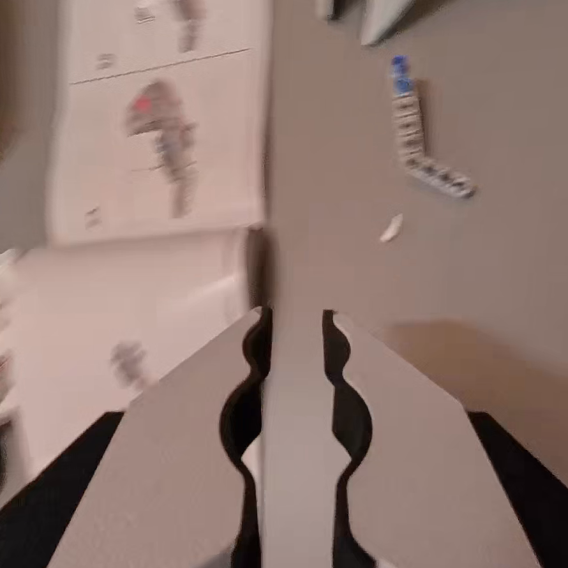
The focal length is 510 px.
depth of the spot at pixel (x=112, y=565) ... 6 cm.
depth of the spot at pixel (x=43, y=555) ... 7 cm.
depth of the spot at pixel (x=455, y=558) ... 6 cm.
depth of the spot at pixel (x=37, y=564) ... 6 cm.
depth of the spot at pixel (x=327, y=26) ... 28 cm.
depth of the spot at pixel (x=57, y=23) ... 34 cm.
